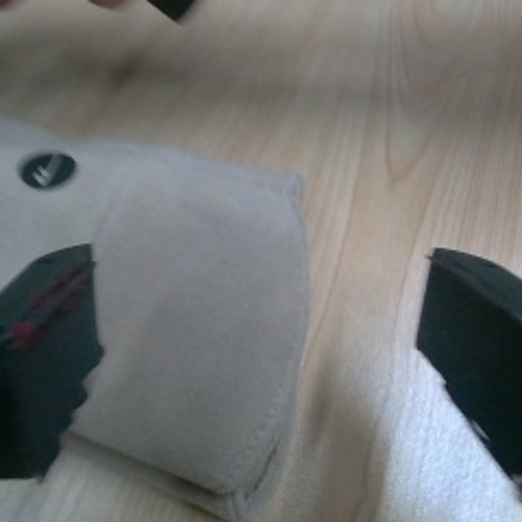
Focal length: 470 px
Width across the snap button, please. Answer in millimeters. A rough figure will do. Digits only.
12
